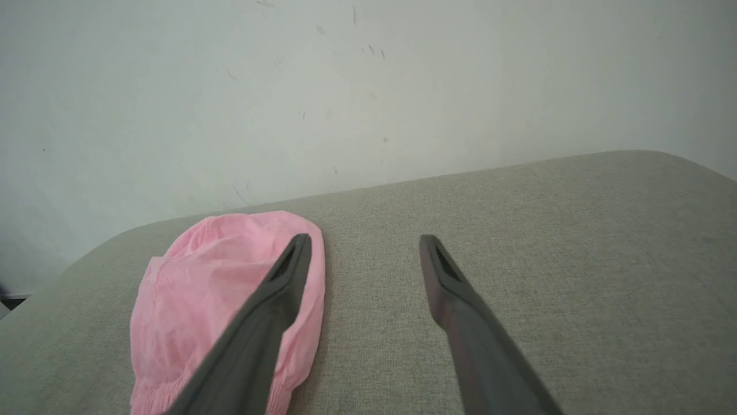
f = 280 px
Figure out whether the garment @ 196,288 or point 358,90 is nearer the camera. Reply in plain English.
The garment @ 196,288 sits closer.
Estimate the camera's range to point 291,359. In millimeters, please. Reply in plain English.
Close to 193 mm.
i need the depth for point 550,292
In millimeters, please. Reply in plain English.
218 mm from the camera.
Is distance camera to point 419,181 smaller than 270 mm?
No
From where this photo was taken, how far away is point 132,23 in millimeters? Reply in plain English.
Looks like 527 mm.
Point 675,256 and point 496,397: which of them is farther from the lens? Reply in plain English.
The more distant is point 675,256.
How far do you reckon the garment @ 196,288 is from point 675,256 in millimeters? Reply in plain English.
roughly 392 mm
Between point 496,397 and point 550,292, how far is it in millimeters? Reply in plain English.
It's about 200 mm.
